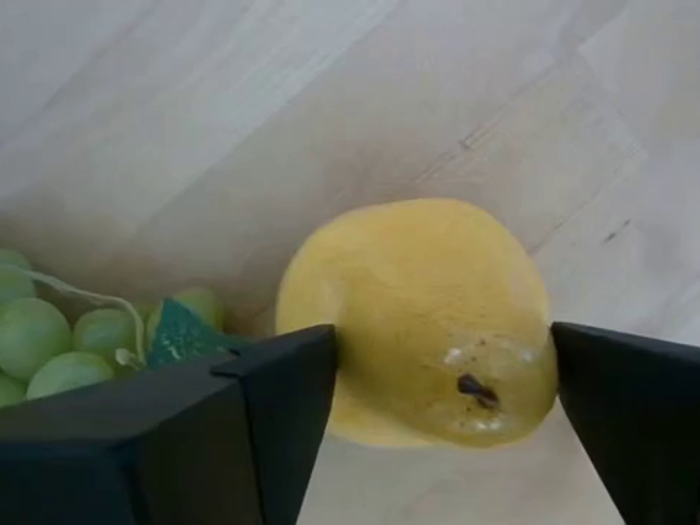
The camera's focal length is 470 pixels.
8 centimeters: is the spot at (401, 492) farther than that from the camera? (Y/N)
Y
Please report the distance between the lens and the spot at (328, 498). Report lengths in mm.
180 millimeters
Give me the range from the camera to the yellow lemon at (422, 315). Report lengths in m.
0.104 meters
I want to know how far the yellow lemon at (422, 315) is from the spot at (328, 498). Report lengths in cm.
11.1 centimeters
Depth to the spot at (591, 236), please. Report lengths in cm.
16.3 centimeters
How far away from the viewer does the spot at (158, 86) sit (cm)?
15.6 centimeters
